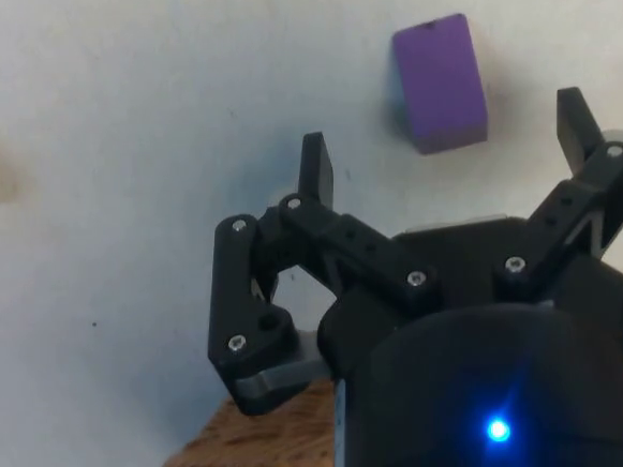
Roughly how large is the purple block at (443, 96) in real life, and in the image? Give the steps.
True span ≈ 4.9 cm
Edges: (428, 23), (454, 147)
Span in pixels = √((454 - 428)² + (147 - 23)²) = 127 px
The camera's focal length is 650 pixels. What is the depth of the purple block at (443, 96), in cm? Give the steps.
Depth = focal length × true span / span in pixels = 650 × 4.9 / 127 = 25.1 cm
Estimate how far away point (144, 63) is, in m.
0.261
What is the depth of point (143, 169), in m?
0.292
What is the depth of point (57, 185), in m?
0.298
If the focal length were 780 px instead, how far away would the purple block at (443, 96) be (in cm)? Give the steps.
Depth = focal length × true span / span in pixels = 780 × 4.9 / 127 = 30.1 cm
